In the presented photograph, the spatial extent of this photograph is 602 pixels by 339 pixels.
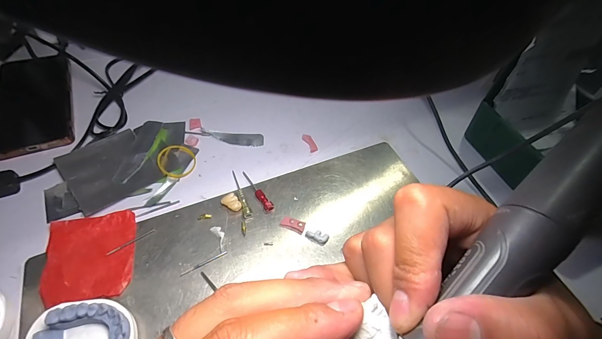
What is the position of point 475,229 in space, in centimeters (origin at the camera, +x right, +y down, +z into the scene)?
(7.4, 2.5, 12.1)

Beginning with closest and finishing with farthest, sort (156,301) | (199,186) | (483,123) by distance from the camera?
(156,301) < (199,186) < (483,123)

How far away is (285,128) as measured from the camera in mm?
376

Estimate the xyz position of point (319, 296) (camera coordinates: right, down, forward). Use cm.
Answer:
(0.8, 5.2, 11.8)

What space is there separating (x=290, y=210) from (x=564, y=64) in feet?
1.198

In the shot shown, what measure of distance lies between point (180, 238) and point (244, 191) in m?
0.078

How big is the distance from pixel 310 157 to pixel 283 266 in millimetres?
136

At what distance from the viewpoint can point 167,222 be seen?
28.9 cm

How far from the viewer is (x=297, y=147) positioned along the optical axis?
1.180ft

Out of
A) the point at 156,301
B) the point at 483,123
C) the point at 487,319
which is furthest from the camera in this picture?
the point at 483,123

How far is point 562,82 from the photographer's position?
1.168ft

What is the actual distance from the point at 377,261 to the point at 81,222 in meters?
0.287

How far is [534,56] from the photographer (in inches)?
11.99

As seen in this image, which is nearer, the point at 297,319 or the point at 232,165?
the point at 297,319

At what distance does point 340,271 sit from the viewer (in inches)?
5.88

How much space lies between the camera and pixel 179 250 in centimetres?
27.3

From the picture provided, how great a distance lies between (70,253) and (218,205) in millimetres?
135

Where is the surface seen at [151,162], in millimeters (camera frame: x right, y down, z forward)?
(-169, -7, 324)

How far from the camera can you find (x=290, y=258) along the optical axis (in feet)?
0.912

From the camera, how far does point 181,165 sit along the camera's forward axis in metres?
0.328

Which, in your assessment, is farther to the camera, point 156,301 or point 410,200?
point 156,301

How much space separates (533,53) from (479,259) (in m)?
0.300

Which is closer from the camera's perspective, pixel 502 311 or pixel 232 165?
pixel 502 311
